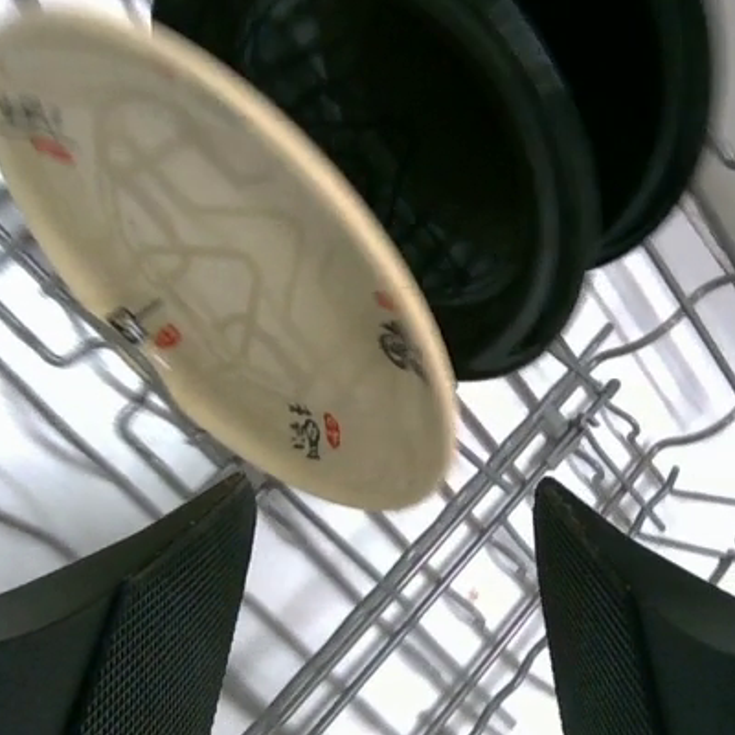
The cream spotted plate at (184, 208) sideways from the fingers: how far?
5.5 centimetres to the left
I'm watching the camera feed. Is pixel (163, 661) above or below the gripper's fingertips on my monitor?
below
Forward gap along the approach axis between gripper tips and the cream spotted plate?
7.4 centimetres
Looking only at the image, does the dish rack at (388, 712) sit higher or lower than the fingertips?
lower
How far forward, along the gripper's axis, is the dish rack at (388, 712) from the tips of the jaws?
0.9 centimetres
